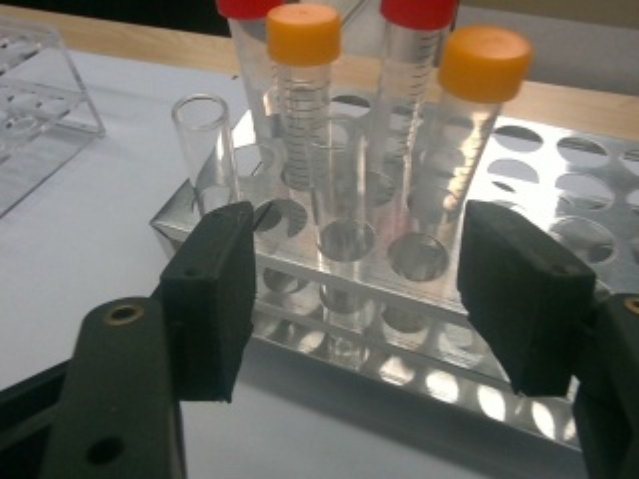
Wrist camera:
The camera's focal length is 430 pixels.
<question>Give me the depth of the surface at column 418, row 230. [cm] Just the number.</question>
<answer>13.7</answer>
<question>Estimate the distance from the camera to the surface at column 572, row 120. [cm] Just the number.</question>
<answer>32.9</answer>
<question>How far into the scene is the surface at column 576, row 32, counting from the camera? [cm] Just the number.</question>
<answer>188.3</answer>
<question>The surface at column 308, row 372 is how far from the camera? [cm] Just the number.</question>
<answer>18.5</answer>
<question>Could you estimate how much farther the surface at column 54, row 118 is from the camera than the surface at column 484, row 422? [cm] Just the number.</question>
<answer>9.7</answer>
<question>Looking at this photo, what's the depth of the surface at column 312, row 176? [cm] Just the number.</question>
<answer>15.3</answer>
